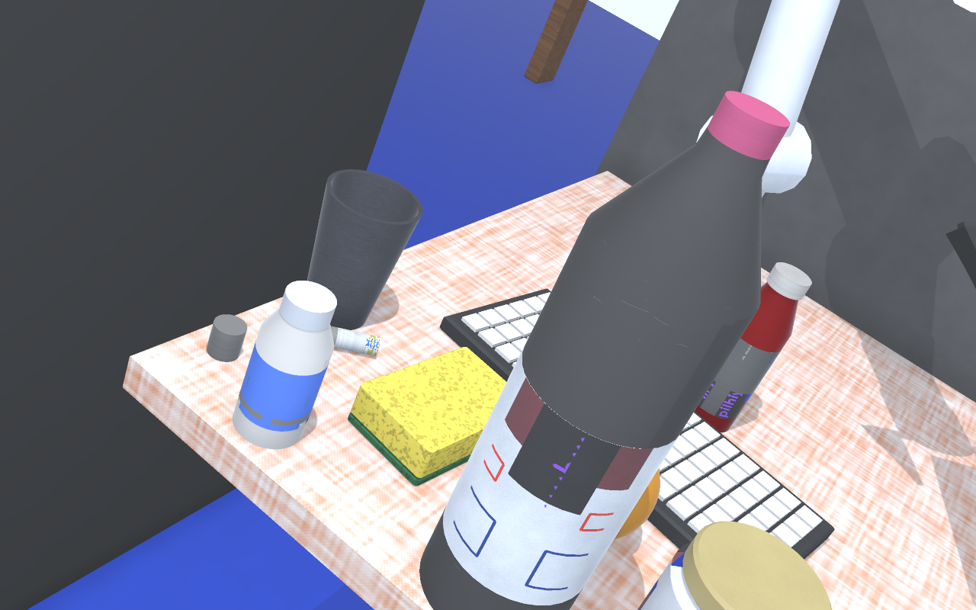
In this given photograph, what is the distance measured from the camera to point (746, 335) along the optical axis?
29.66 inches

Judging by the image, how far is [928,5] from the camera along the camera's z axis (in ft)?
3.114

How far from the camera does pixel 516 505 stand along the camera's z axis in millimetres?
492

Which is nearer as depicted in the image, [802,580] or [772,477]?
[802,580]

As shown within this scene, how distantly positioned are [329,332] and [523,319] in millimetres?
251

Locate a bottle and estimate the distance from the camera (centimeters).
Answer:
(756, 347), 75.3 centimeters

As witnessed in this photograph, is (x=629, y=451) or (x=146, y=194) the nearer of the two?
(x=629, y=451)

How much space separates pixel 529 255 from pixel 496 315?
6.06 inches

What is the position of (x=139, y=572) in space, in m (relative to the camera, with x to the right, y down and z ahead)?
(-0.505, 0.388, 1.451)

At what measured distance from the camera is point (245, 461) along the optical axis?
0.592 meters

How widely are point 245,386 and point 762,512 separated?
368mm

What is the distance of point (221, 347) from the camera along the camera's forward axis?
642 mm

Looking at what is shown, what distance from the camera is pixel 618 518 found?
500 millimetres

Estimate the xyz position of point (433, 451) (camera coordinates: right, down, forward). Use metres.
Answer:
(-0.033, 0.088, 0.605)

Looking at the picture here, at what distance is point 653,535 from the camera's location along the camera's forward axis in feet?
2.186

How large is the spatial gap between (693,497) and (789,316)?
161 millimetres

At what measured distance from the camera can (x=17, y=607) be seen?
1.317 meters
